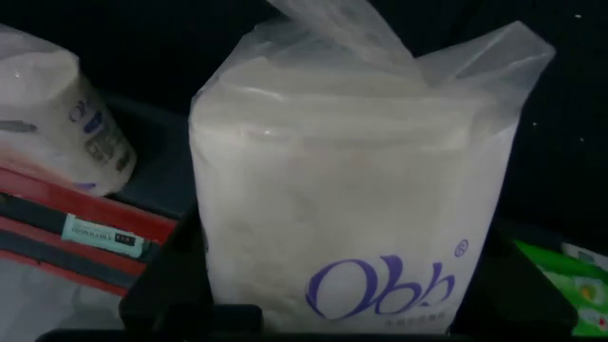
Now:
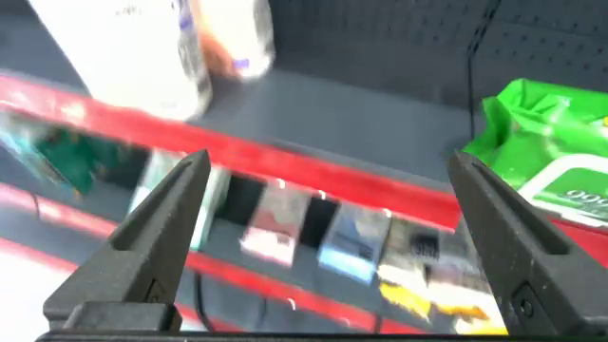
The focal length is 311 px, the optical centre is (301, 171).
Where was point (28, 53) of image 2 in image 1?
out of view
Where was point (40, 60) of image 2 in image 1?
out of view
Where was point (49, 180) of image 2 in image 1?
out of view
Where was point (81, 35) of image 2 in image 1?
out of view
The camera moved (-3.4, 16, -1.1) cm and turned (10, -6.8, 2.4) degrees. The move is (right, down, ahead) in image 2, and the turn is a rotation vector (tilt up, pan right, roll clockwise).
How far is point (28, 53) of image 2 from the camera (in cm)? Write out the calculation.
Same point in image 1: out of view, so can't triangulate
Estimated depth: about 48.3 cm
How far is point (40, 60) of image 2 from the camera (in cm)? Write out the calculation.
Same point in image 1: out of view, so can't triangulate
Estimated depth: about 46.9 cm
